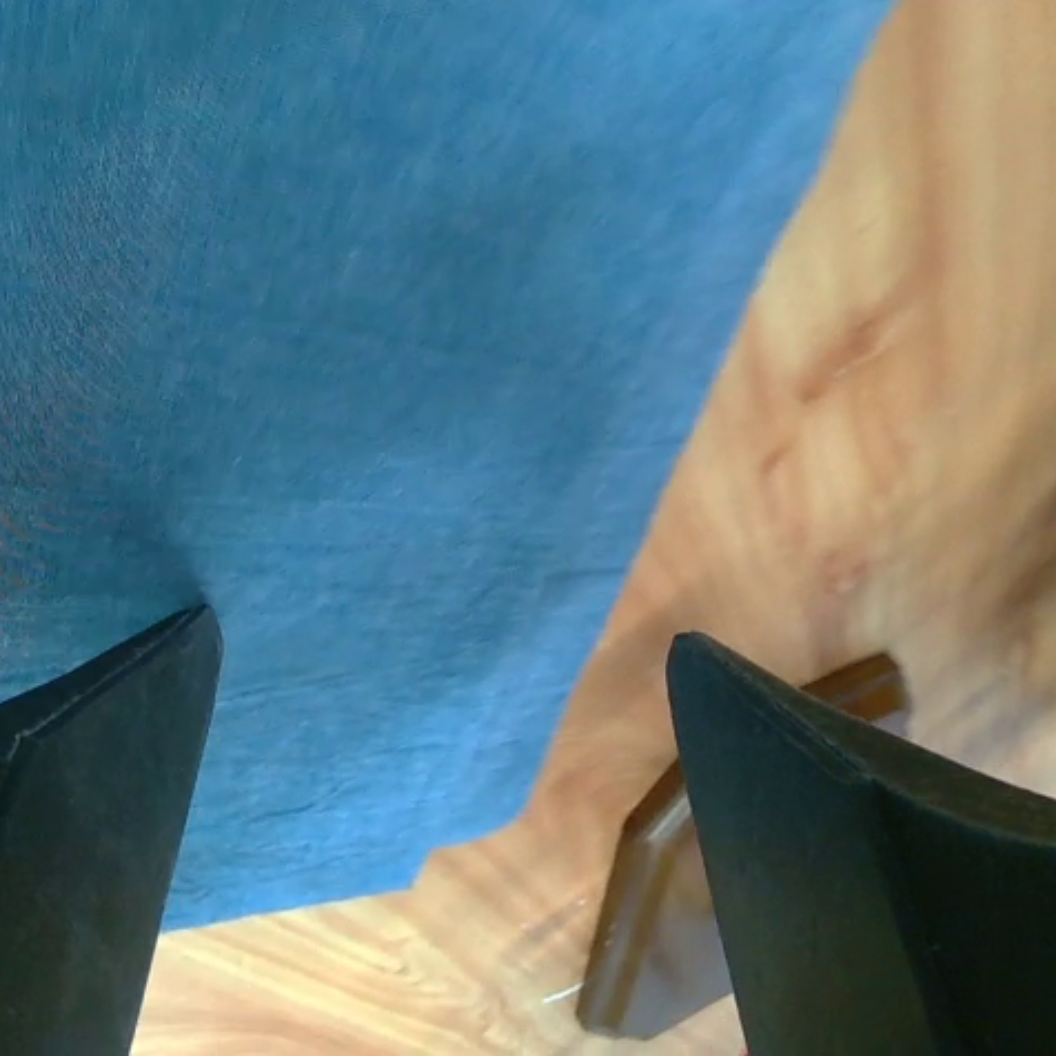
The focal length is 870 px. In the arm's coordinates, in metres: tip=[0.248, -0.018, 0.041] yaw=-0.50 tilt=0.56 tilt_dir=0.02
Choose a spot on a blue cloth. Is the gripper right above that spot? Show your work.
Blue cloth: at (307, 311)
Where the gripper would land: (373, 554)
Error right in the image ≈ -0.010 m
Error up in the image ≈ 0.050 m
Image right, in the arm's axes = (cos(yaw), sin(yaw)) = (cos(-0.50), sin(-0.50)) = (0.878, -0.479)
Image up, in the arm's axes = (-sin(yaw), cos(yaw)) = (0.479, 0.878)
Move = error right × image right + error up × image up = -0.010 × (0.878, -0.479) + 0.050 × (0.479, 0.878) = (0.015, 0.049) m
Target = tip + move = (0.248, -0.018) + (0.015, 0.049) = (0.263, 0.031) m
Length of the move = √(0.015² + 0.049²) = 0.051 m
Lined up (within 0.02 m)? 0.051 ≥ 0.02, so no
